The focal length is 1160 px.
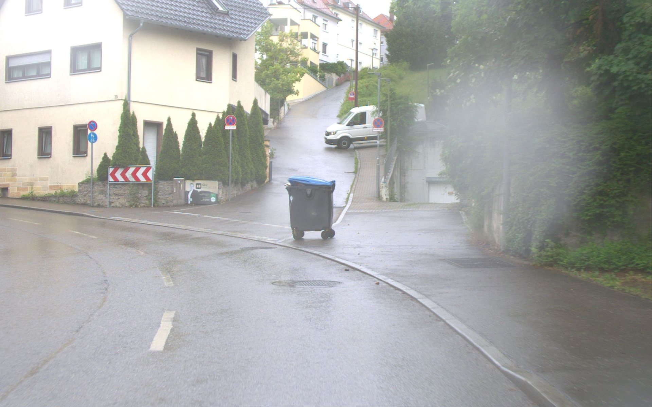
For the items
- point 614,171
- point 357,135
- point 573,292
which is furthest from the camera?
point 357,135

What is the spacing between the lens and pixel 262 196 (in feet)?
143

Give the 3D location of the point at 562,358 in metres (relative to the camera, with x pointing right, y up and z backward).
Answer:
(1.98, -1.32, -9.69)

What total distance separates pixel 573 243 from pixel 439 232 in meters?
9.05

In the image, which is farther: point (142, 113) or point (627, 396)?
point (142, 113)

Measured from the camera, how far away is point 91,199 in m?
44.5

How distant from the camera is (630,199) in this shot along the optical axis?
61.0 ft

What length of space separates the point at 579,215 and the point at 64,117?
31.9 metres

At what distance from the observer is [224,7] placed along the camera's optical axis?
49075 millimetres

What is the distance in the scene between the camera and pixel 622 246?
1828 centimetres

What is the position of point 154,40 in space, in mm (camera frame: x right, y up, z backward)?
(-6584, 6134, -45232)

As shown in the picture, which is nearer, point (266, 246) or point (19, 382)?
point (19, 382)

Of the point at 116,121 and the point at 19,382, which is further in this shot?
the point at 116,121

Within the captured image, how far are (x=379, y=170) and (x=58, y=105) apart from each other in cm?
1529

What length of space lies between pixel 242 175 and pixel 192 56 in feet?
22.2

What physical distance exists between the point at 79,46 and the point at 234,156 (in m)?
8.91

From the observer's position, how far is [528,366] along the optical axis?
9428 mm

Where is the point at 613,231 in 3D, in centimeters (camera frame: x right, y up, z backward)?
(465, -51, -1865)

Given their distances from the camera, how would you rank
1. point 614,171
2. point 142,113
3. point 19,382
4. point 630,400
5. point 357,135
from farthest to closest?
point 357,135 → point 142,113 → point 614,171 → point 19,382 → point 630,400

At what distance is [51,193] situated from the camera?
47.1 meters

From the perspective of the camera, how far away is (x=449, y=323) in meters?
12.5

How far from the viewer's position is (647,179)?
727 inches

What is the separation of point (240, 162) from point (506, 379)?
111 feet
